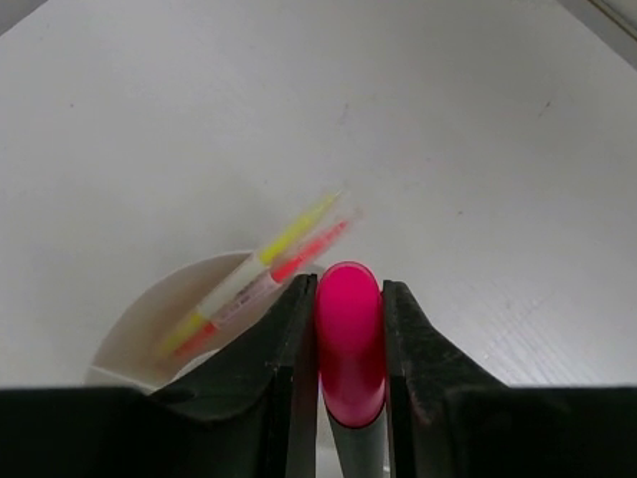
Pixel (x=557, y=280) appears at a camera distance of 33.2 cm.
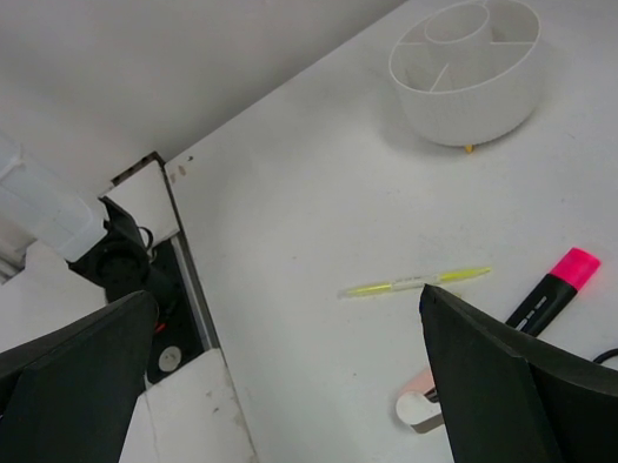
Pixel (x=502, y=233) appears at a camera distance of 43.8 cm.
